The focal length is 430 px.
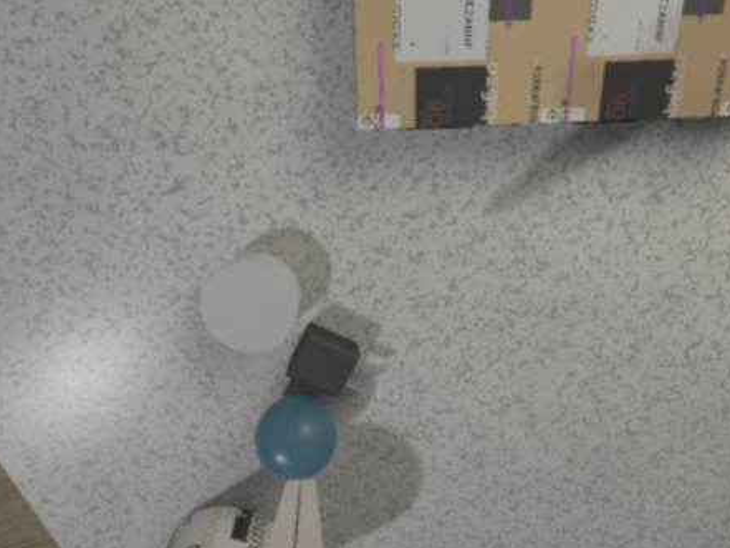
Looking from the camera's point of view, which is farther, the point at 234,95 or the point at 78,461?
the point at 78,461

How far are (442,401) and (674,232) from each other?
0.151m

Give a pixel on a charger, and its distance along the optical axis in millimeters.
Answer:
(326, 361), 212 millimeters

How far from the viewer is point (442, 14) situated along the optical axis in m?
0.176

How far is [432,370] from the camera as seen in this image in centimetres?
23.9

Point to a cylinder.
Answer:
(250,303)

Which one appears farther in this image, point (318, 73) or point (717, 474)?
point (717, 474)

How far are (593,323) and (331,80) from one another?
187mm

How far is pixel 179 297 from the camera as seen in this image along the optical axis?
0.716ft

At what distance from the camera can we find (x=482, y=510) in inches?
10.50

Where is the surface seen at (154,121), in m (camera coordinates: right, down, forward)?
(-0.097, -0.070, 0.197)

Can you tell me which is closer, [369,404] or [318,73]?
[318,73]

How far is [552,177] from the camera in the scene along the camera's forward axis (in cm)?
21.7

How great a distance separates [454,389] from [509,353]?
0.037 meters

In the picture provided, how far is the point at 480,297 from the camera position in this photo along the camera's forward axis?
23.0 centimetres

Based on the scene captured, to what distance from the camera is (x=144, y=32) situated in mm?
188

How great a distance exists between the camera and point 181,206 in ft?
0.679

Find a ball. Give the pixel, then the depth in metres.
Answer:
[295, 437], 0.200 metres

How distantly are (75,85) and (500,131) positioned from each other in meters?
0.196

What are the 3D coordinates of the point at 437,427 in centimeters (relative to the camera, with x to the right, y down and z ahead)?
(4.3, 9.1, 24.9)
